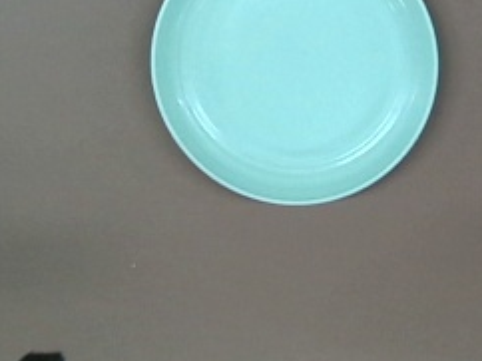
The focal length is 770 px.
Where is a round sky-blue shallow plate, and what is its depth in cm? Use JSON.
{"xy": [295, 52], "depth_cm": 55.0}
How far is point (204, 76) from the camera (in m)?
0.551
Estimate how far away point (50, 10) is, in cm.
55.3
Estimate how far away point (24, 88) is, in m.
0.564
